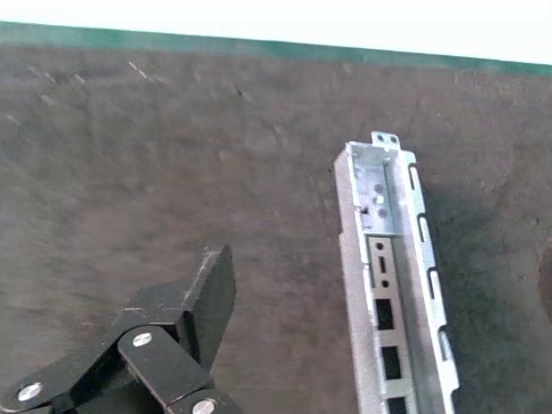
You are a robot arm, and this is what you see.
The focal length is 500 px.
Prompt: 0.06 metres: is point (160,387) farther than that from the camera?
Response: Yes

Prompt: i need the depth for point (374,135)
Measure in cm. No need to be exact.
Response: 22 centimetres

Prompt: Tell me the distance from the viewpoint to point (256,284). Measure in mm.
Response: 202 millimetres

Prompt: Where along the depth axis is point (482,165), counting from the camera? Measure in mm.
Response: 264 millimetres

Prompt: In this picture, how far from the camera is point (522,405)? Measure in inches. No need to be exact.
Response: 8 inches

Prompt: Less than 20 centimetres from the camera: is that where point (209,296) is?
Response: Yes

